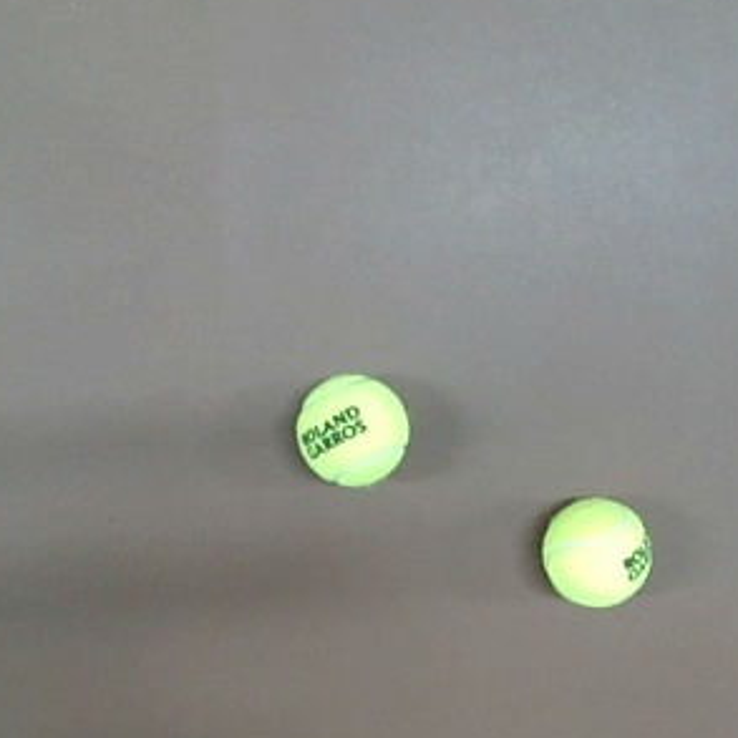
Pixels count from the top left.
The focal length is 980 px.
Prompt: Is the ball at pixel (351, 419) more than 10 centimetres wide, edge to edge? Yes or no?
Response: No.

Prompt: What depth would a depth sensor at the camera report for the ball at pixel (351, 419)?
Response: About 58.8 centimetres.

